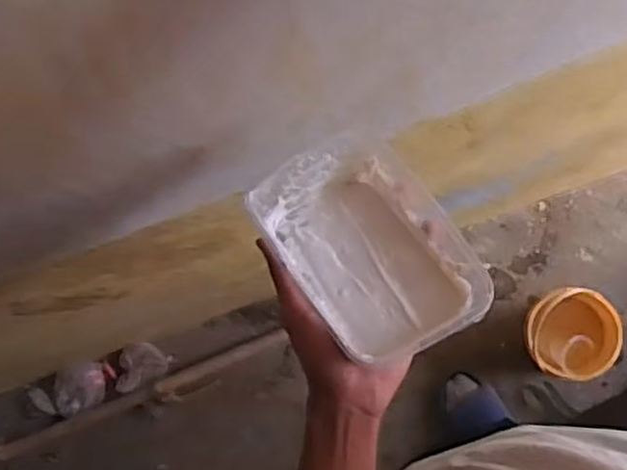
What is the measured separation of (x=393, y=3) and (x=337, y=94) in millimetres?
131

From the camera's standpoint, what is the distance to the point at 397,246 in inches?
22.47

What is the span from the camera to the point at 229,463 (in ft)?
5.072

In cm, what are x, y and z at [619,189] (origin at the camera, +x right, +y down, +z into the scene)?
(59.9, -9.0, 144.8)

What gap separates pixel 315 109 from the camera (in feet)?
2.074

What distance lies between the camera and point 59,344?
1.451m

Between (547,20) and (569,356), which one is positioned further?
(569,356)

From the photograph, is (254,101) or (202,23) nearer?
(202,23)

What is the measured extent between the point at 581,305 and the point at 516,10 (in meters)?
0.871

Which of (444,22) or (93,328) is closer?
(444,22)

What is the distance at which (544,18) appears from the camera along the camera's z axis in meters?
0.590

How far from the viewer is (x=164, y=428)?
155.8cm

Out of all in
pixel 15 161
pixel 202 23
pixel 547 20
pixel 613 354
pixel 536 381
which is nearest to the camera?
pixel 202 23

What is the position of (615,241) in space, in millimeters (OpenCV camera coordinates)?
(592, 12, 1448)

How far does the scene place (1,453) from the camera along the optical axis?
1.590m

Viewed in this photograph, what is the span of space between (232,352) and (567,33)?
1158mm

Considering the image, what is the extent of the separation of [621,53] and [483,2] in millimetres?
287

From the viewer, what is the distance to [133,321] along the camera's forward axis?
1.543 m

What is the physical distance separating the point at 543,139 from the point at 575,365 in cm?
47.6

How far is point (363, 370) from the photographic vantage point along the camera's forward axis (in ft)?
1.753

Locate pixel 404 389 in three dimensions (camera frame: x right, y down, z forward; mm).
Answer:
(183, 310, 1486)

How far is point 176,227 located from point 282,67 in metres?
0.325

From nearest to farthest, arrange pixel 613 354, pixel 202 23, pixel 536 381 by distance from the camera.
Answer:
1. pixel 202 23
2. pixel 613 354
3. pixel 536 381
